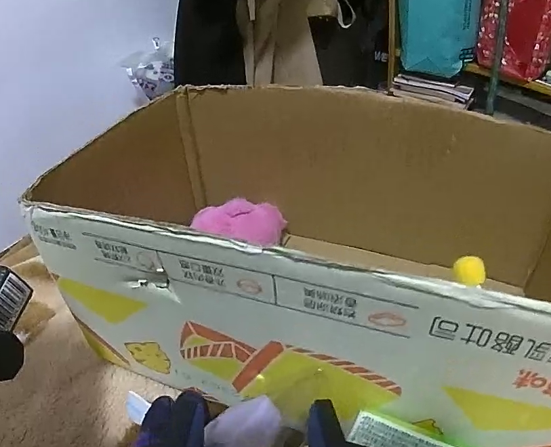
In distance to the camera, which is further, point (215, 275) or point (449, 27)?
point (449, 27)

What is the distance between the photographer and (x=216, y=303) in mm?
140

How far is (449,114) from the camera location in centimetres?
21.1

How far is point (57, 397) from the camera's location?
0.204 m

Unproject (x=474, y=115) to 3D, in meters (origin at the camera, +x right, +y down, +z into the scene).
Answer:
(0.107, -0.063, 0.205)

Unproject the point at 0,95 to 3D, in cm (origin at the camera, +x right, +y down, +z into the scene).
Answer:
(-67.0, -35.9, 85.3)

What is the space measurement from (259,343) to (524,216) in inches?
7.00

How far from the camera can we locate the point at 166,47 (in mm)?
1085

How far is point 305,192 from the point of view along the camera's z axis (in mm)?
275

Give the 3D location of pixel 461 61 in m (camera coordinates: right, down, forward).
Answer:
(0.430, -0.395, 0.864)

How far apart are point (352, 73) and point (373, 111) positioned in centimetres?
94.4

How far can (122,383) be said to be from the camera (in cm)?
21.0

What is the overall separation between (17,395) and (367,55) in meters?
1.122

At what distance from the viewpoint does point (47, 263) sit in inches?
6.86

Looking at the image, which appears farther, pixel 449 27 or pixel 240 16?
pixel 240 16

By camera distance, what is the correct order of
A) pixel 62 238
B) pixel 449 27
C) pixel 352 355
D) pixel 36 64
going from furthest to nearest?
pixel 36 64
pixel 449 27
pixel 62 238
pixel 352 355

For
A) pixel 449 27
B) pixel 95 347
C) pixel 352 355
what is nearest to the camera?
pixel 352 355

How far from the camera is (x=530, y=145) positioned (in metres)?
0.197

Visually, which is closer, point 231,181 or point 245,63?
point 231,181

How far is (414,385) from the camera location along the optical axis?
12.7 cm

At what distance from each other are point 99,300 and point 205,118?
0.474 feet

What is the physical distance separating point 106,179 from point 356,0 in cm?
107.1

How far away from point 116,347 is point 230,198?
0.140 meters
